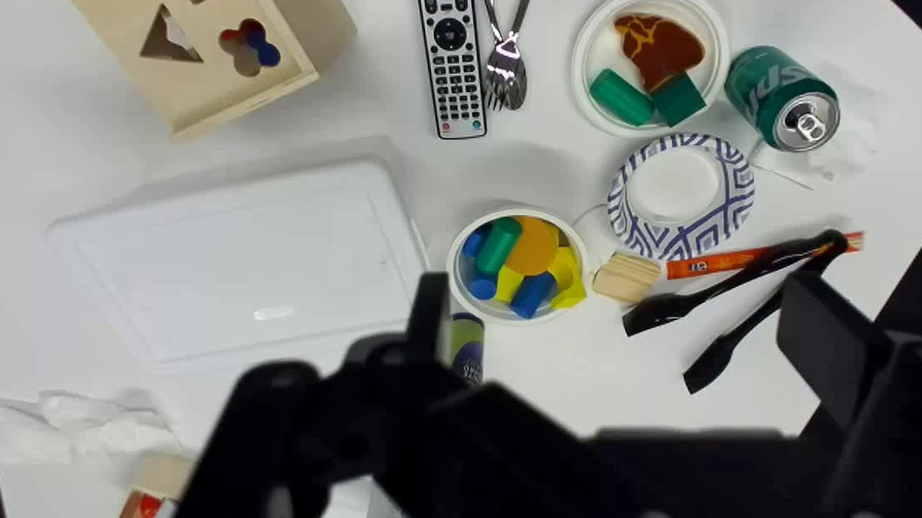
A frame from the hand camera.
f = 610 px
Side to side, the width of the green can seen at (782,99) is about 7 centimetres.
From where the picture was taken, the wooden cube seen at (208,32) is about 45 centimetres away.
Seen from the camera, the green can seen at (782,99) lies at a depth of 51 centimetres.
